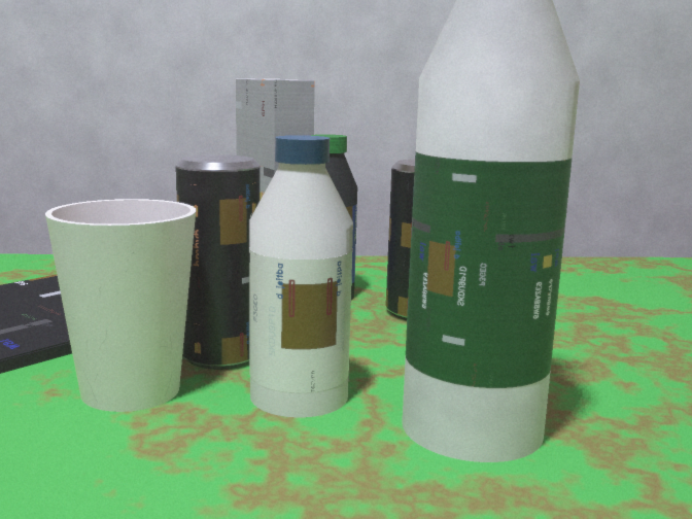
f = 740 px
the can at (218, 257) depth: 45.3 centimetres
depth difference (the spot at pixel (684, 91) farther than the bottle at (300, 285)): 69.1 centimetres
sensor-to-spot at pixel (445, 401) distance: 37.0 centimetres
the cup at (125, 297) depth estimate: 38.8 centimetres
